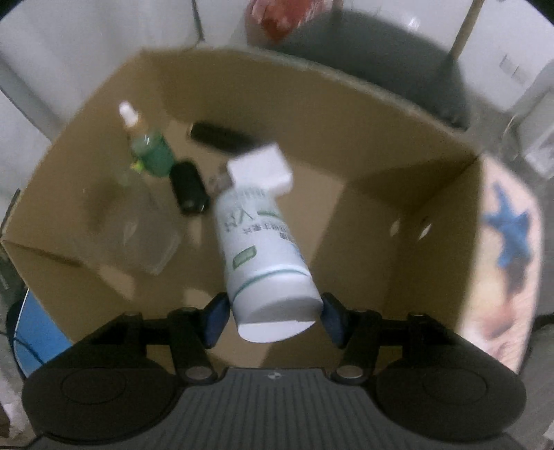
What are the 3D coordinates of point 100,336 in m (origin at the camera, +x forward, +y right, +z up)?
(0.062, -0.055, -0.032)

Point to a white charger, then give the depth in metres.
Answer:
(263,170), 0.223 metres

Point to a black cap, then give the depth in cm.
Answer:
[189, 187], 23.0 cm

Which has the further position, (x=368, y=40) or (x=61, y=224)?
(x=368, y=40)

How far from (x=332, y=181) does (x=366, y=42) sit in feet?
1.367

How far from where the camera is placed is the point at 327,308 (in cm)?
11.1

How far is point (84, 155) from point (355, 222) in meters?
0.264

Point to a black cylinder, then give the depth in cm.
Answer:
(222, 135), 25.2 cm

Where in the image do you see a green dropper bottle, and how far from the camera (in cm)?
[149,152], 21.2 cm

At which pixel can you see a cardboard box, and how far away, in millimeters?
[409, 173], 197 millimeters

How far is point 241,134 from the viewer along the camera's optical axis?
0.253 metres

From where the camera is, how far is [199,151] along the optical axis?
26.0 centimetres

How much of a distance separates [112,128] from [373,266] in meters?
0.283

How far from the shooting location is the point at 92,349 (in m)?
0.055

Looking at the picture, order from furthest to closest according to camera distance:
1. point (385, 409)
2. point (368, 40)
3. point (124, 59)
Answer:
point (124, 59), point (368, 40), point (385, 409)

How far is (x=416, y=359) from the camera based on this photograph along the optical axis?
0.057m

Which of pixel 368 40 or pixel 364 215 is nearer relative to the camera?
pixel 364 215

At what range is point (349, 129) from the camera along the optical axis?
0.634 ft

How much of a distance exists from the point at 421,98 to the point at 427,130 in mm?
290

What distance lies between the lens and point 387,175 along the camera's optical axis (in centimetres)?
21.2

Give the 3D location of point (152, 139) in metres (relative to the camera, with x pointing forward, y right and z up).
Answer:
(0.208, -0.114, 0.091)

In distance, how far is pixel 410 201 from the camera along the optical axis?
22.0 cm

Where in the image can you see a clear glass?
(139, 235)
